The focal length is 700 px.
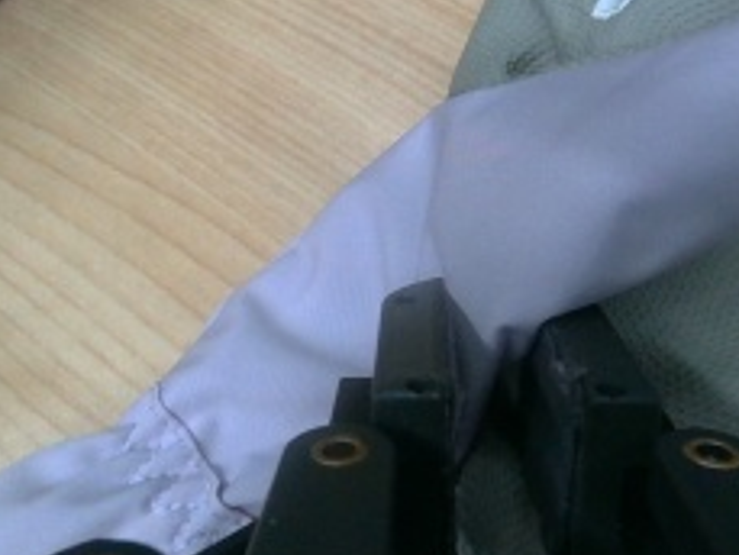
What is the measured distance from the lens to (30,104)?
0.19 metres

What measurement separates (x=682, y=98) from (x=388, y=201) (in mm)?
55

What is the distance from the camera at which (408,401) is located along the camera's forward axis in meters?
0.07

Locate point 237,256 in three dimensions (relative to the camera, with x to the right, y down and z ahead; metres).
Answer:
(-0.029, -0.004, 0.157)

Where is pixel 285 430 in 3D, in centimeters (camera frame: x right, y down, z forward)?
(-1.3, 2.5, 11.3)

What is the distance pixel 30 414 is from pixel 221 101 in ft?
0.27

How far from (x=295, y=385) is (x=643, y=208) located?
0.202ft

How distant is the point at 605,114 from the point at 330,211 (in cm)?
5.7

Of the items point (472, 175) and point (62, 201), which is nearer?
point (472, 175)

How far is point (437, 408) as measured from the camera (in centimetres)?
7.5

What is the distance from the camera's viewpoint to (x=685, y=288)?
10.8cm

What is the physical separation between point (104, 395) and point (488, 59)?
0.343 ft

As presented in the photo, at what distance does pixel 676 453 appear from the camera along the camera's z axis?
2.70 inches

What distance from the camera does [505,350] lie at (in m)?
0.10

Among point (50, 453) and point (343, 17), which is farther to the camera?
point (343, 17)

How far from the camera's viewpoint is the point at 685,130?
75 millimetres

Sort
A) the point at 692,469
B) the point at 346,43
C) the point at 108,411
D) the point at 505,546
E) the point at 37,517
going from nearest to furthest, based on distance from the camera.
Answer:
the point at 692,469 < the point at 505,546 < the point at 37,517 < the point at 108,411 < the point at 346,43

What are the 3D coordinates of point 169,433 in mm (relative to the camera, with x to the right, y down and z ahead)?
(-34, 27, 123)

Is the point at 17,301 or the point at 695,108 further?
the point at 17,301

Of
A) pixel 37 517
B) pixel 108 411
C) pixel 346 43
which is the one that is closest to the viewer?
pixel 37 517

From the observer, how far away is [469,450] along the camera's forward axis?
0.321 ft

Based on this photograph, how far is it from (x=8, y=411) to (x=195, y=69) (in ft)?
0.30

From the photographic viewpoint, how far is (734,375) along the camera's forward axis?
99 millimetres
